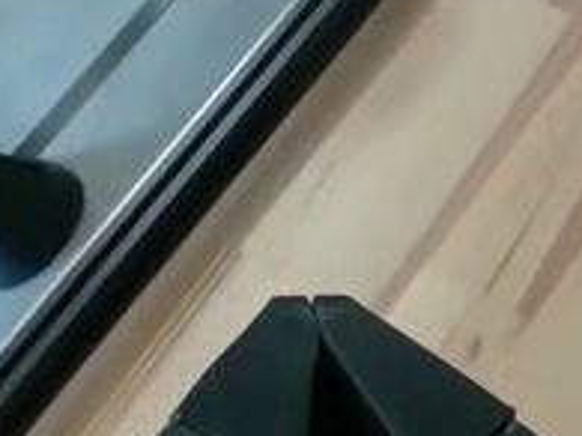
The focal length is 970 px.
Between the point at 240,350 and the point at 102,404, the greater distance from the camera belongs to the point at 102,404.
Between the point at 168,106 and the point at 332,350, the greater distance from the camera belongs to the point at 168,106.
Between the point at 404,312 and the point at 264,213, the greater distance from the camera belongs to the point at 264,213.
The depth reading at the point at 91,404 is 36.3 cm.
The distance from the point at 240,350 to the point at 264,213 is 29.0 cm.
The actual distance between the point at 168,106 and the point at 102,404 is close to 148.1 cm.
